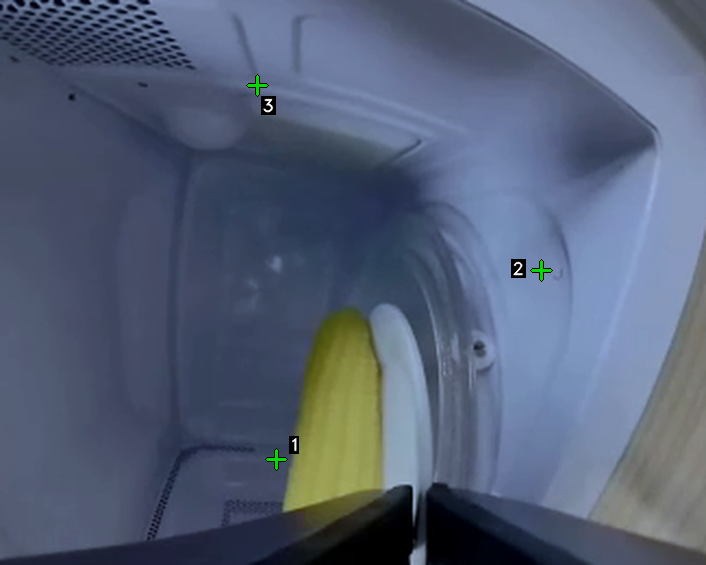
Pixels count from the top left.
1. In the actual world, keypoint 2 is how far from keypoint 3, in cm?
10.4 centimeters
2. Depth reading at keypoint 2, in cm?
8.9 centimeters
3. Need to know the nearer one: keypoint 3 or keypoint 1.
keypoint 3
